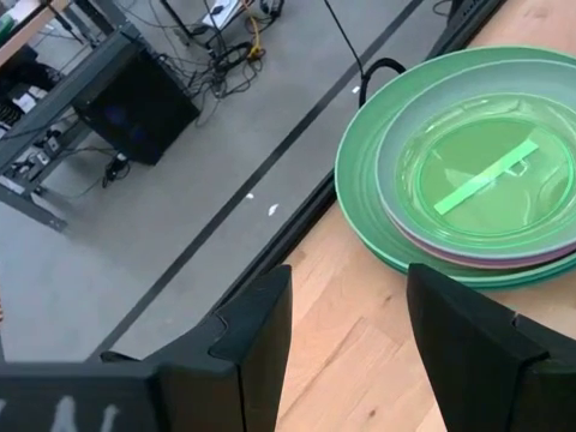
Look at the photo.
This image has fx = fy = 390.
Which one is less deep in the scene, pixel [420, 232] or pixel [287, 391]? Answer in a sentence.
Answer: Pixel [420, 232] is closer.
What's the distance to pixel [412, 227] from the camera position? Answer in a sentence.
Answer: I'd estimate 1.0 ft.
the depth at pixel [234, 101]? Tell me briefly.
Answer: Depth: 7.7 ft.
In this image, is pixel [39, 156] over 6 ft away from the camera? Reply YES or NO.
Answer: YES
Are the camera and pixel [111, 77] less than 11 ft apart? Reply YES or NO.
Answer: YES
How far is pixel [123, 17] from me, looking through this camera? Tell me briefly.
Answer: 7.8 ft.
